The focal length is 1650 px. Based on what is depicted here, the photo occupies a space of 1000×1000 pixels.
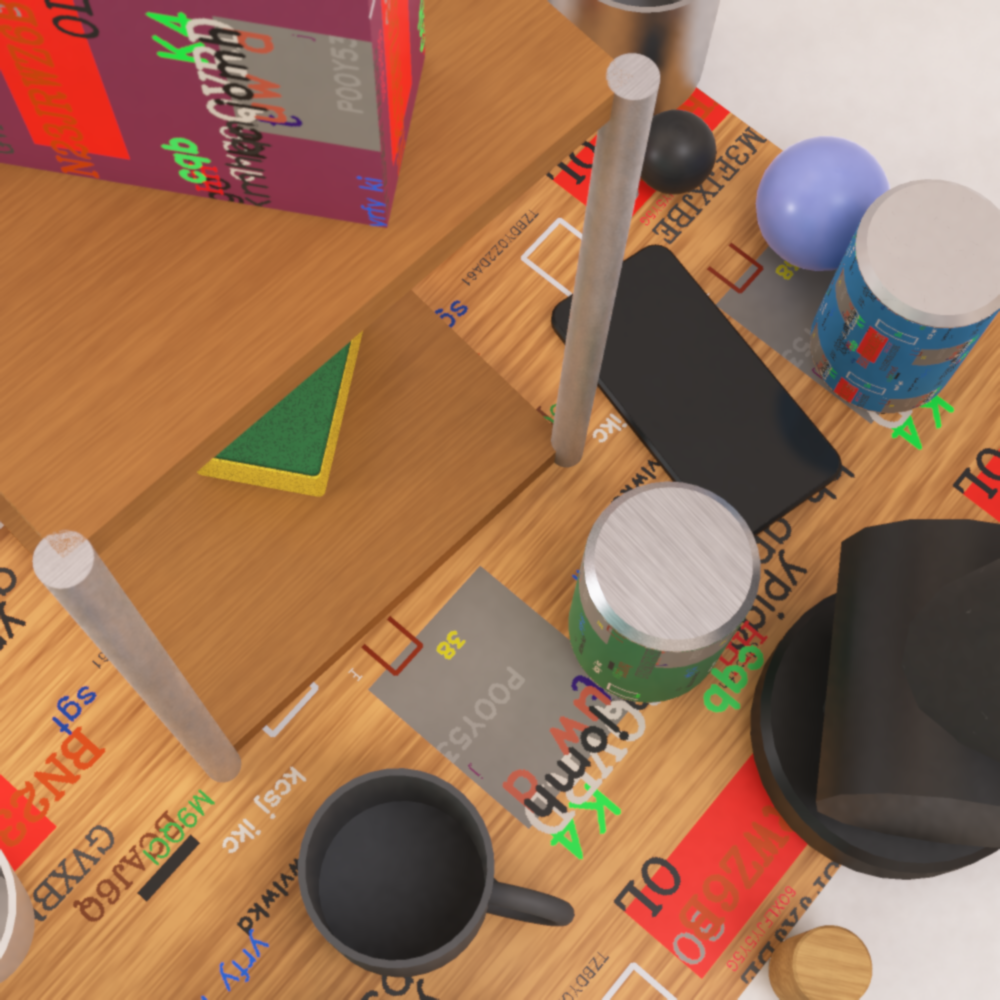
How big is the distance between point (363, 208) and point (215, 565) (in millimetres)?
335

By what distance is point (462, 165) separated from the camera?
49.6cm

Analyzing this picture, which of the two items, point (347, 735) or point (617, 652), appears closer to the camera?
point (617, 652)

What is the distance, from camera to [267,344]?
47.5 centimetres

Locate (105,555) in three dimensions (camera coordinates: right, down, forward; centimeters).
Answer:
(-18.6, 2.6, 77.9)

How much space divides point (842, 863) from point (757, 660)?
10.1cm

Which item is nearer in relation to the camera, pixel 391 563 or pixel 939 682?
pixel 939 682

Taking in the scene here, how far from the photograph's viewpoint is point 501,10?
0.514 m

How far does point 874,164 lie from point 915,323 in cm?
11.6

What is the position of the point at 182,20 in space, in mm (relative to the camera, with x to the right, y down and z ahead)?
(-78, -117, 404)

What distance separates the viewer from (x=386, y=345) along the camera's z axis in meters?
0.817

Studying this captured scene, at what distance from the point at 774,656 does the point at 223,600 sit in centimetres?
25.7

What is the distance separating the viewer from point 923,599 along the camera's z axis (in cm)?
64.6

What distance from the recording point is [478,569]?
31.40 inches

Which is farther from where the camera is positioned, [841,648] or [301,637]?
[301,637]

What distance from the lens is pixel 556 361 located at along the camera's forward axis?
0.834 m

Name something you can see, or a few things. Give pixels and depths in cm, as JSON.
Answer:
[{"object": "ball", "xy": [817, 199], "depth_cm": 79.7}]

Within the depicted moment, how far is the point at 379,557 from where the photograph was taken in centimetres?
78.2
